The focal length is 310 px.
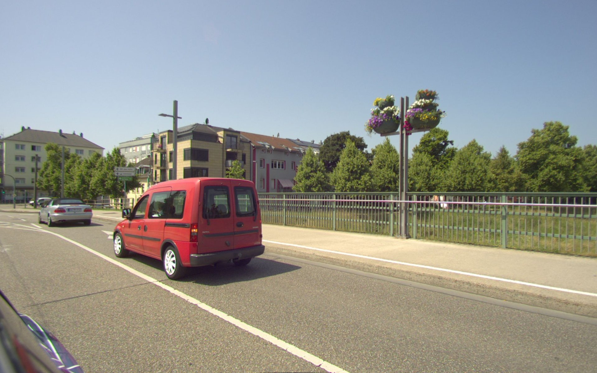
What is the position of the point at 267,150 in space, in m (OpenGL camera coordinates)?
(-4.59, 5.95, -54.02)

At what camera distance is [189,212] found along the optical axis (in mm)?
5961

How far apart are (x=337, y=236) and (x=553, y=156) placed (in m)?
60.7

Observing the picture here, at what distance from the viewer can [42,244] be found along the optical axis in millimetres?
9427

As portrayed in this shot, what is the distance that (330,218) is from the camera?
10.8 metres

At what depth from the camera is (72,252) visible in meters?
7.94

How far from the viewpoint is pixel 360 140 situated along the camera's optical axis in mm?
52256

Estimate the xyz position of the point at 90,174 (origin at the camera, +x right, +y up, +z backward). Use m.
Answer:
(-25.92, 1.35, -39.55)

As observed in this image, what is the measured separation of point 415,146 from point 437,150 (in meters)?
9.06

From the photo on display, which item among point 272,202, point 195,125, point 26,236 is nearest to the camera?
point 272,202

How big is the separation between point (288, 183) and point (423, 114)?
49155 mm

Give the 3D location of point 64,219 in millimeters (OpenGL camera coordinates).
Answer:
(-10211, -1480, -13825)

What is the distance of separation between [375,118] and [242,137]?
4588 cm

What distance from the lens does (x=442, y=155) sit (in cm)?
5816

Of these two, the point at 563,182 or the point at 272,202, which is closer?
the point at 272,202

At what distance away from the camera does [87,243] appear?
9529 millimetres

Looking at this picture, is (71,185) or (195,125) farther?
(195,125)

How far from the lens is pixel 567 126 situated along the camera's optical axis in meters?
57.7

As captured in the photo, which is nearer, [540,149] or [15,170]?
[540,149]

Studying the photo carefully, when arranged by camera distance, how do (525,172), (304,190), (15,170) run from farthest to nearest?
(15,170), (525,172), (304,190)

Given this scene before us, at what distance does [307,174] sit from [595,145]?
81395 millimetres

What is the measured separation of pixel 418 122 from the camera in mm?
8345

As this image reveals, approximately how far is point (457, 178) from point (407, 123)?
40994 mm
